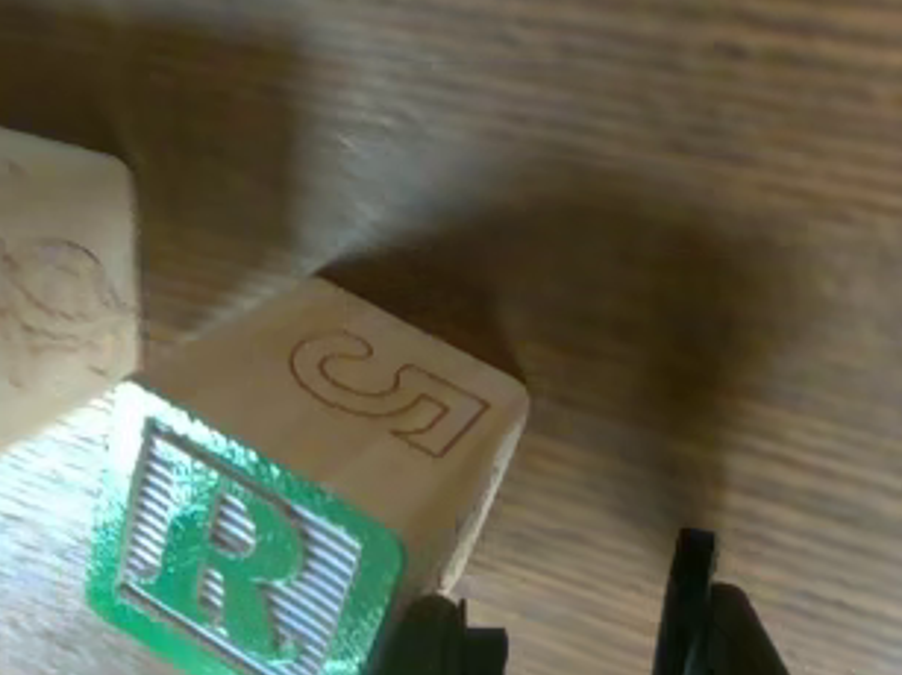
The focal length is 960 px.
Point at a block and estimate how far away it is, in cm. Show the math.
Location: (312, 438)
Endpoints: (189, 673), (378, 311)
Span in pixels = sqrt((378 - 189)^2 + (673 - 311)^2) = 408 px
Actual span: about 4.1 cm
Distance from the camera = focal length * actual span / span in pixels = 960 * 4.1 / 408 = 9.6 cm
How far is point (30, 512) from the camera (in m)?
0.142
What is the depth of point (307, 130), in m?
0.102
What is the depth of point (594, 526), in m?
0.106
